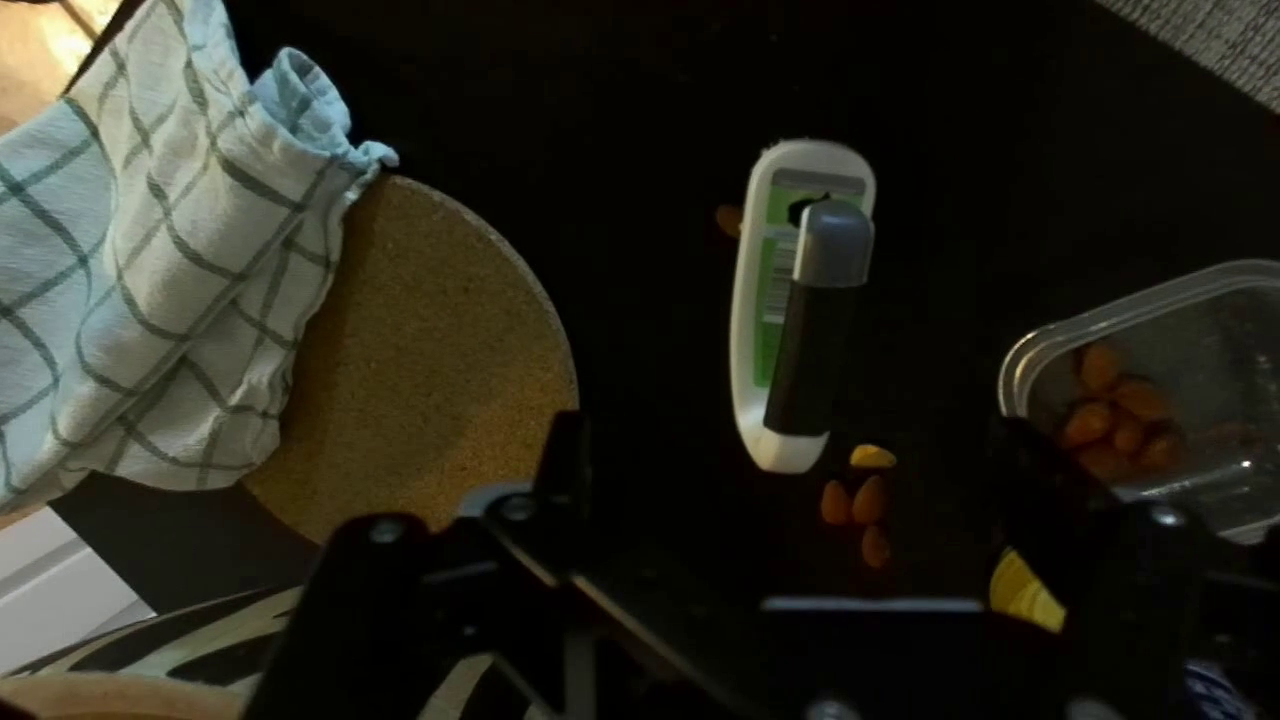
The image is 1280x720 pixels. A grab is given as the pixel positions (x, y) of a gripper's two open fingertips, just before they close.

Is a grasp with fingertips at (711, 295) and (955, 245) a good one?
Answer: Yes

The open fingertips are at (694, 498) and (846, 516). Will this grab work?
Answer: No

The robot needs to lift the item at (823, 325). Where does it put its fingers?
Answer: [[719, 246], [907, 392]]

